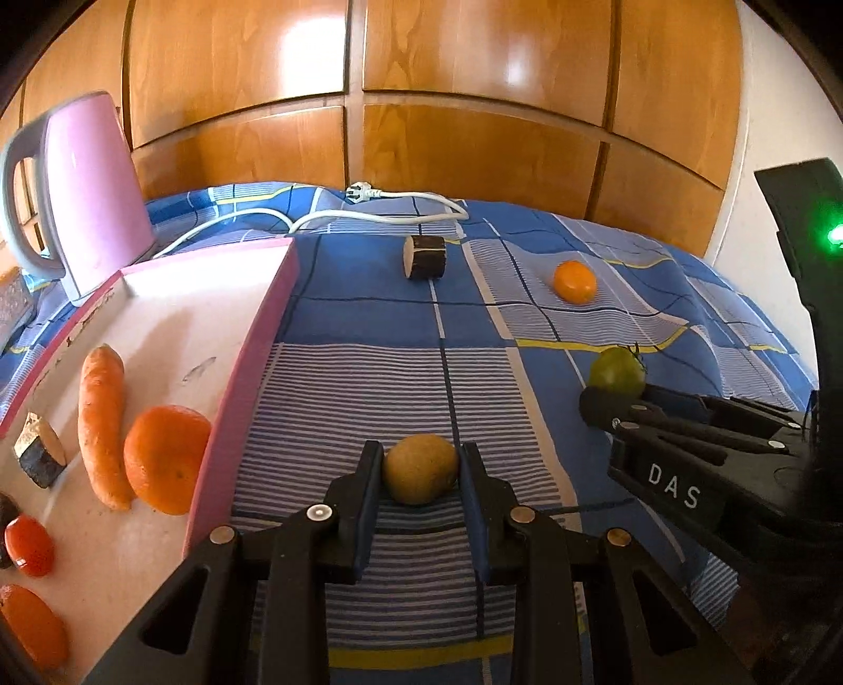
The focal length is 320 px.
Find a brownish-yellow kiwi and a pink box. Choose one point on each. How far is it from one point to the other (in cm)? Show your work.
Brownish-yellow kiwi: pixel (420, 469), depth ≈ 10.4 cm
Pink box: pixel (240, 379), depth ≈ 11.7 cm
Offset in the image plane ≈ 7.8 cm
Depth offset = 11.7 − 10.4 = 1.3 cm
Distance = √(offset in the image plane² + depth offset²) = √(7.8² + 1.3²) = 7.9 cm
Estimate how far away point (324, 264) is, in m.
0.24
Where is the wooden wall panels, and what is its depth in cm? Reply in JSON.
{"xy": [474, 105], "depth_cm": 32.8}
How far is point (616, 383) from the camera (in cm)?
14.2
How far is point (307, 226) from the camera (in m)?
0.27
